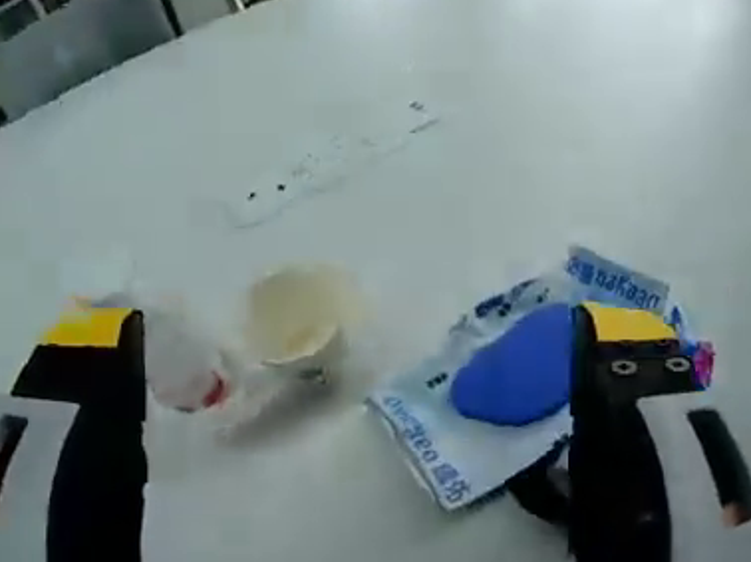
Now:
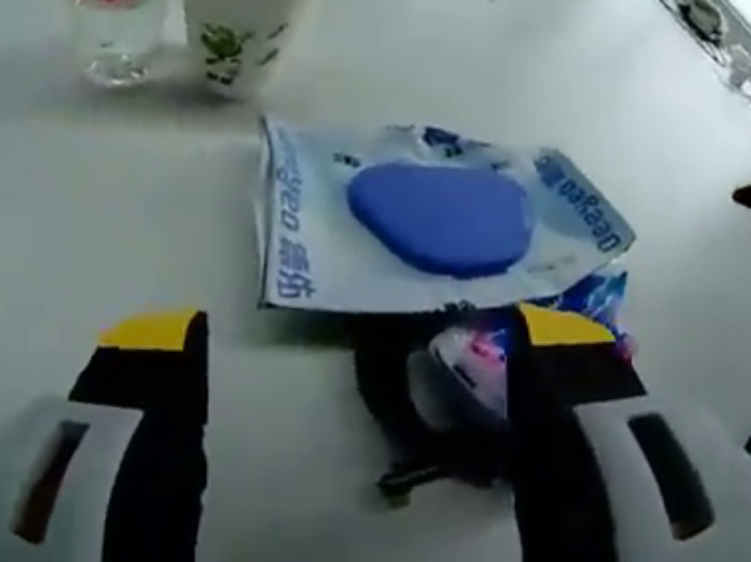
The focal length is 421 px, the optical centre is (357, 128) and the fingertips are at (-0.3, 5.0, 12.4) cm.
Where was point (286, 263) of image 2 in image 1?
[443, 482]
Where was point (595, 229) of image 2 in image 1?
[636, 300]
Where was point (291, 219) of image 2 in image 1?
[430, 454]
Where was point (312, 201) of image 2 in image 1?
[435, 430]
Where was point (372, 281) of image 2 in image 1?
[501, 453]
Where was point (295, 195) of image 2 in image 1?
[423, 437]
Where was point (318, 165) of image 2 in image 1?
[423, 400]
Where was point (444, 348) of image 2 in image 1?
[565, 463]
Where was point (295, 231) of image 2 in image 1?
[436, 458]
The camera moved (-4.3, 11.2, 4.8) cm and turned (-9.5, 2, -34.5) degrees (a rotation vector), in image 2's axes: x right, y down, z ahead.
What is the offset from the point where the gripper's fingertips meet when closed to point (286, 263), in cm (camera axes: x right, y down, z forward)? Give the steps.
In image 1: (443, 482)
Lens distortion: too large to triangulate
Estimated depth ≈ 15.7 cm
Right of the camera ≈ -2.8 cm
Down from the camera ≈ 5.3 cm
From the fingertips = (right, down, depth) − fingertips = (-2.8, 5.3, 15.7) − (-0.3, 5.0, 12.4) = (-2.5, 0.3, 3.3) cm
If I closed now, would that point be between the fingertips? no
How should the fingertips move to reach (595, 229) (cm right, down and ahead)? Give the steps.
In image 1: (636, 300)
Lens distortion: large, but it mostly cancels out here
Corrected for the turn = (636, 300) rotated by (9.5, -2, 34.5) degrees = (484, 334)
Parallax in x = 484 − 595 = -111 px
Pixels from centre = 484 − 357 = 127 px
Depth = (focal length × move right − pixels from centre × move ahead) ÷ parallax = (421 × (-4.3) − 127 × 4.8) ÷ (-111) = (-1810.3 − 609.6) ÷ (-111) = -2419.9 ÷ (-111) = 21.8 cm
Right of the camera ≈ 14.2 cm
Down from the camera ≈ 6.0 cm
From the fingertips = (right, down, depth) − fingertips = (14.2, 6.0, 21.8) − (-0.3, 5.0, 12.4) = (14.5, 1.0, 9.4) cm
If I closed now, would that point be between the fingertips? no
